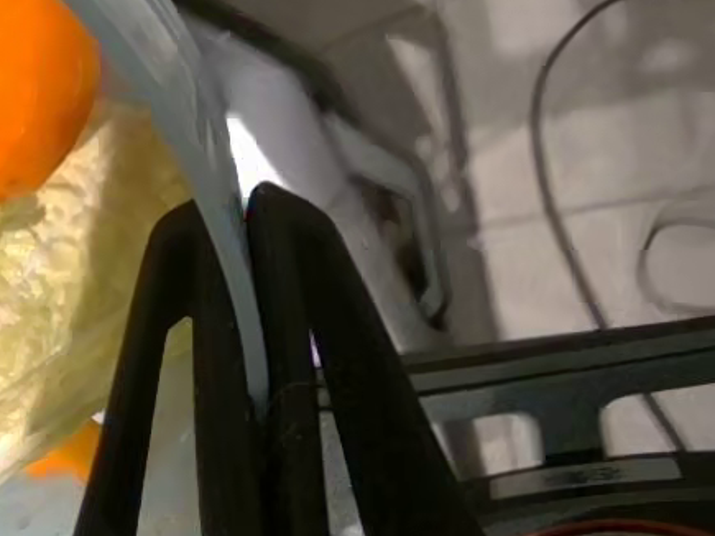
Operator: please estimate depth for pixel (701, 216)
In centimetres, please.
Robot: 114.1
Operator: Checking: how far is pixel (355, 81) from my camera right now? In centimetres, please.
Robot: 107.7
Operator: distance from pixel (535, 318) to pixel (651, 277)? In centimetres, please.
Robot: 12.4
Operator: Depth of pixel (526, 249) from the viewer? In centimetres, please.
Robot: 115.7
Operator: If I'm looking through this camera, how far away is pixel (602, 157)? In centimetres, please.
Robot: 111.3
